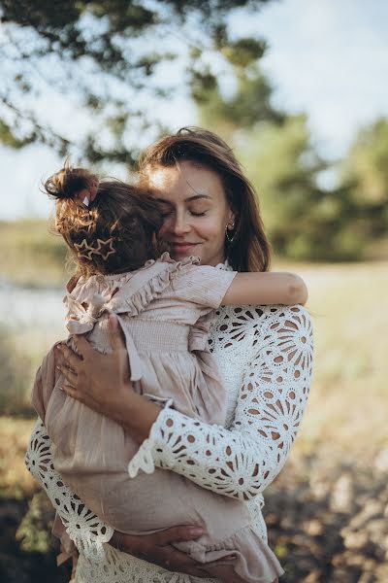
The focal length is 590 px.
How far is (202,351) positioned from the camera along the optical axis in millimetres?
1685

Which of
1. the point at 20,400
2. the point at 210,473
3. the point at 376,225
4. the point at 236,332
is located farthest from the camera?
the point at 376,225

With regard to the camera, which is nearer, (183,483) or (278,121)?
(183,483)

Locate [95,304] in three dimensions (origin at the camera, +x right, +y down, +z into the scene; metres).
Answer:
(-0.27, 0.04, 1.63)

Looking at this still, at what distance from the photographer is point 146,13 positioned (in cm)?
295

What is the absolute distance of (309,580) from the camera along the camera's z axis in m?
2.99

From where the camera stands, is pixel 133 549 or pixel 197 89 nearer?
pixel 133 549

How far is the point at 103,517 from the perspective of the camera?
1.55 metres

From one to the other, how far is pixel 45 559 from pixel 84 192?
2.22 metres

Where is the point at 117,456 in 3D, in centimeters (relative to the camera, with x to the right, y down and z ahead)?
(-19, 41, 148)

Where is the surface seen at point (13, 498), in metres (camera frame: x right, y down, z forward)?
(-1.13, 1.30, 3.71)

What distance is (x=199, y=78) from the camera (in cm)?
333

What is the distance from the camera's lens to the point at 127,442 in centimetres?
150

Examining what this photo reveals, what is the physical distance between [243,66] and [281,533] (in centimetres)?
265

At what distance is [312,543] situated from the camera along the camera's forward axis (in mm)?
3256

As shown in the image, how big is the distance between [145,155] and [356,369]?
6.48m

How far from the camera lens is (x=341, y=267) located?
19.4 meters

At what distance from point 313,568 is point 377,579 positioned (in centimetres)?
32

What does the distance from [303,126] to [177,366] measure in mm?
22120

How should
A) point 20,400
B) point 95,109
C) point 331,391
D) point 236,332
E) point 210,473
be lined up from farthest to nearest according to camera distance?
1. point 331,391
2. point 20,400
3. point 95,109
4. point 236,332
5. point 210,473

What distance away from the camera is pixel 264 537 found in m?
1.73

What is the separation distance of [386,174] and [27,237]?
16.2m

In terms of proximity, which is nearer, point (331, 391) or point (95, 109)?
point (95, 109)
